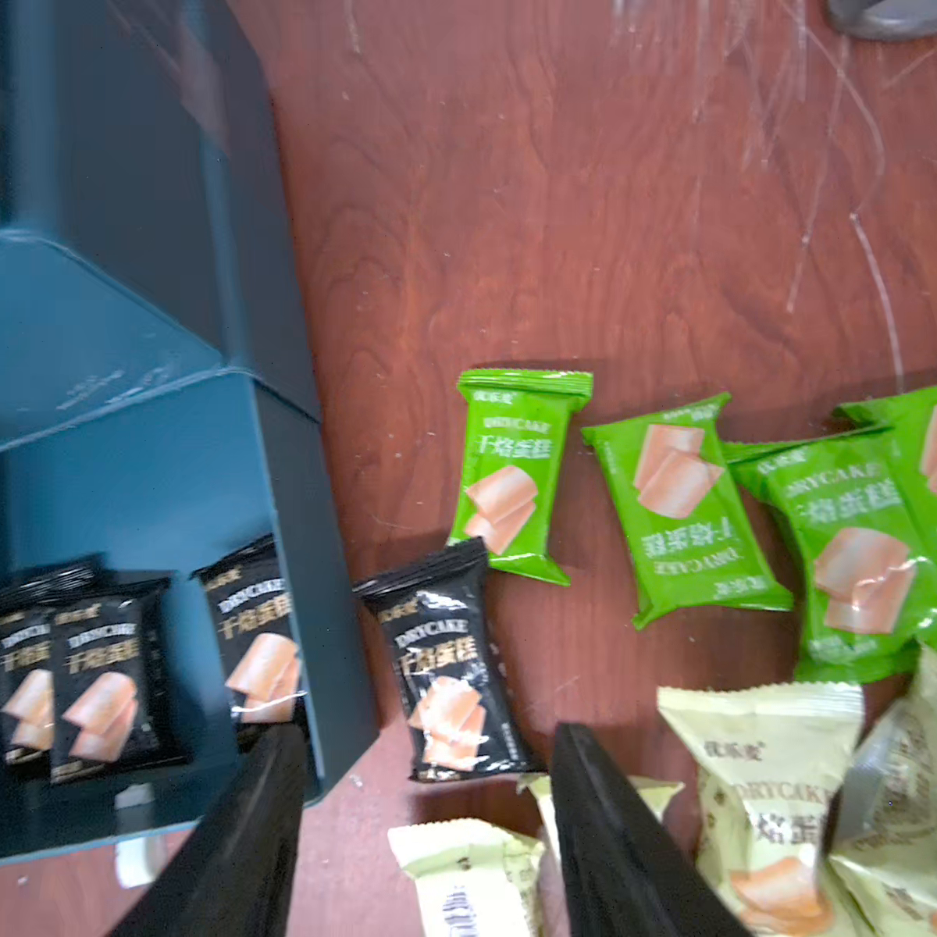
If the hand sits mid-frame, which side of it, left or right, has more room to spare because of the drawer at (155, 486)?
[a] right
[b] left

[a] right

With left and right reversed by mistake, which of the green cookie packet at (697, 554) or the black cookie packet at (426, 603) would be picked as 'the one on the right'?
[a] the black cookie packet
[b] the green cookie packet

[a] the black cookie packet

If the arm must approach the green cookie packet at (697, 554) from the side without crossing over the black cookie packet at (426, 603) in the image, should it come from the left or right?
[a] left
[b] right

[b] right

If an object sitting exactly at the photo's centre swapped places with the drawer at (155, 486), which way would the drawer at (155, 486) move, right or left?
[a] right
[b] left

[a] right

